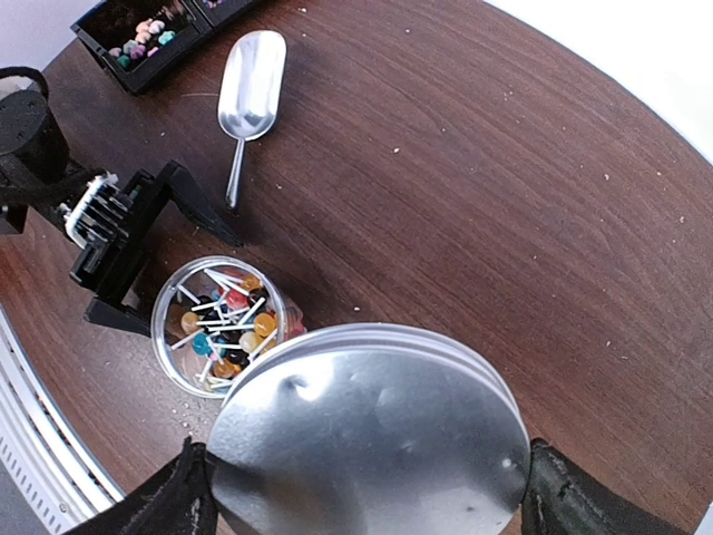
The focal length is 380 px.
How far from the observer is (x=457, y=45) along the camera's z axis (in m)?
0.383

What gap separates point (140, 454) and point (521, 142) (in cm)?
46.8

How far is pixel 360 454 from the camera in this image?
0.077 metres

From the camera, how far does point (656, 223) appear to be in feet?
1.044

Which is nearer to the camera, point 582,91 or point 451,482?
point 451,482

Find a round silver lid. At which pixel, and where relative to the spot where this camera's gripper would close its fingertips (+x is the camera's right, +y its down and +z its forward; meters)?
(368, 440), offset (0.000, -0.016, -0.015)

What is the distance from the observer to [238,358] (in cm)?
23.3

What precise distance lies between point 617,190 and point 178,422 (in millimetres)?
478

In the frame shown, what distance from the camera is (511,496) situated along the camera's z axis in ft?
0.255

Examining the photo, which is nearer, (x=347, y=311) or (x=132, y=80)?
(x=347, y=311)

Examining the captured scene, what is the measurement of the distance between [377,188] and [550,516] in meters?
0.292

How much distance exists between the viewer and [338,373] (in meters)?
0.076

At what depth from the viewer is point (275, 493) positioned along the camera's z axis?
0.079 metres

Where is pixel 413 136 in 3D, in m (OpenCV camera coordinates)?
(0.050, -0.123, 0.346)

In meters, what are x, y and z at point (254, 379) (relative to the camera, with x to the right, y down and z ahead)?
(-0.023, 0.025, 0.077)

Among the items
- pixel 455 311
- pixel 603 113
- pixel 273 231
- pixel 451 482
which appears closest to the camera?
pixel 451 482

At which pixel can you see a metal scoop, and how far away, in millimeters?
(250, 74), 321 millimeters

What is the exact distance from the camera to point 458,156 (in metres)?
0.339

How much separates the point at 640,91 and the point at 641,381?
37.1 centimetres
